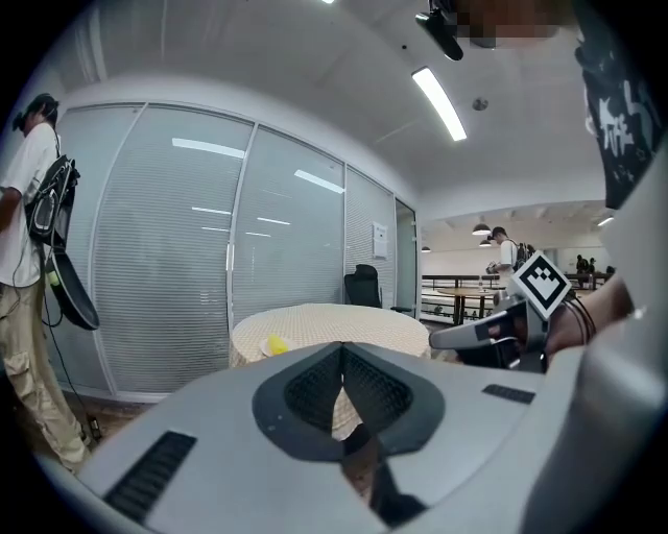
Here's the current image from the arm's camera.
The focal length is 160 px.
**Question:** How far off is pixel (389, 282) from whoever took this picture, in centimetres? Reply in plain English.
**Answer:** The camera is 222.7 cm from pixel (389, 282).

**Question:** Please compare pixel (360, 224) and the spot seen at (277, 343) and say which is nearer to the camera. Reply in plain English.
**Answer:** Looks like the spot seen at (277, 343).

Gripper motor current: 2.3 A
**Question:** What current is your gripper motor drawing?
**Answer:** My gripper motor is drawing 2.3 A.

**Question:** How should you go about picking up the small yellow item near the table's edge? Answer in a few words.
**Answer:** Approach slowly and grip it gently.

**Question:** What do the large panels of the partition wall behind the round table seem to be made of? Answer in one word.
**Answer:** Glass

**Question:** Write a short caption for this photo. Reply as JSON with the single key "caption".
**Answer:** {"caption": "A gripper faces a round, cloth-covered table in a bright room where people wear backpacks."}

